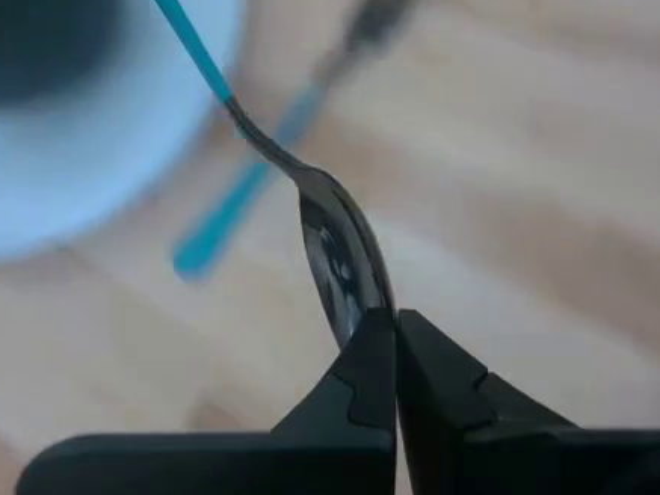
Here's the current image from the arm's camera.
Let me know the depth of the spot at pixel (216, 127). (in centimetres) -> Approximately 25.5 centimetres
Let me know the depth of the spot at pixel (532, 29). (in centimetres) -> Approximately 22.5 centimetres
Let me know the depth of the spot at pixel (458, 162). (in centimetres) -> Approximately 22.0 centimetres
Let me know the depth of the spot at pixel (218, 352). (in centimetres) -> Approximately 22.8 centimetres
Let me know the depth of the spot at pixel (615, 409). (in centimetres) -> Approximately 18.1 centimetres
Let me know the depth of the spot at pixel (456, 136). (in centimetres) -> Approximately 22.3 centimetres
